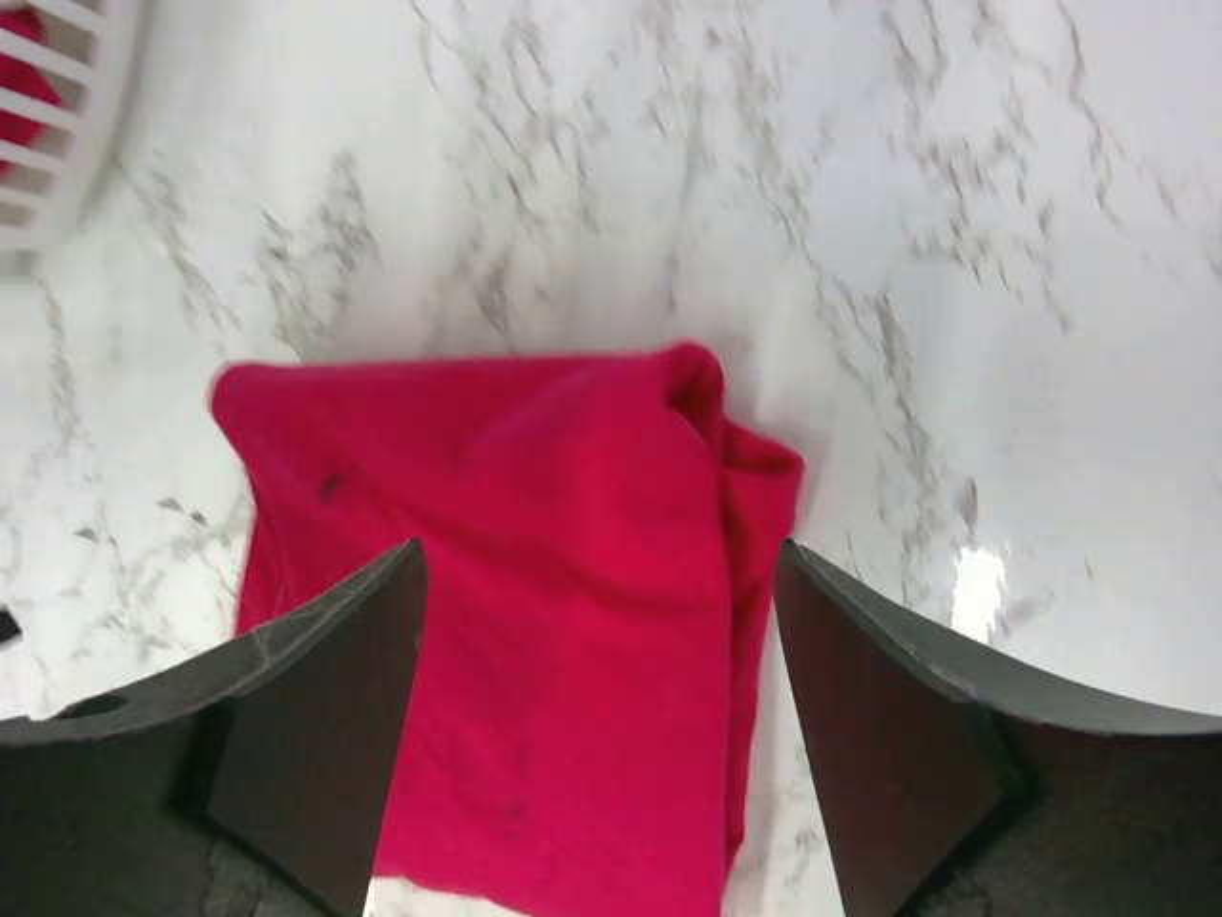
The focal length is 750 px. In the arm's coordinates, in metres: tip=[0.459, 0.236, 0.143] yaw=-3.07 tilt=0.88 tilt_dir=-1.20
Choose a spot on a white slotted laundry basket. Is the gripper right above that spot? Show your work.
White slotted laundry basket: at (86, 56)
Where the gripper would land: (705, 513)
Error right in the picture ≈ -0.275 m
Error up in the picture ≈ 0.195 m
Picture right, in the arm's axes = (cos(yaw), sin(yaw)) = (cos(-3.07), sin(-3.07)) = (-0.997, -0.072)
Picture up, in the arm's axes = (-sin(yaw), cos(yaw)) = (0.072, -0.997)
Move = error right * picture right + error up * picture up = -0.275 * (-0.997, -0.072) + 0.195 * (0.072, -0.997) = (0.288, -0.175) m
Target = tip + move = (0.459, 0.236) + (0.288, -0.175) = (0.747, 0.061) m
Distance to move = sqrt(0.288^2 + (-0.175)^2) = 0.337 m
Lined up (within 0.02 m)? 0.337 >= 0.02, so no
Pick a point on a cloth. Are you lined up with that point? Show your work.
Cloth: at (600, 524)
Where the gripper would land: (705, 513)
Error right in the picture ≈ -0.035 m
Error up in the picture ≈ -0.004 m
Picture right, in the arm's axes = (cos(yaw), sin(yaw)) = (cos(-3.07), sin(-3.07)) = (-0.997, -0.072)
Picture up, in the arm's axes = (-sin(yaw), cos(yaw)) = (0.072, -0.997)
Move = error right * picture right + error up * picture up = -0.035 * (-0.997, -0.072) + (-0.004) * (0.072, -0.997) = (0.035, 0.007) m
Target = tip + move = (0.459, 0.236) + (0.035, 0.007) = (0.494, 0.243) m
Distance to move = sqrt(0.035^2 + 0.007^2) = 0.036 m
Lined up (within 0.02 m)? 0.036 >= 0.02, so no
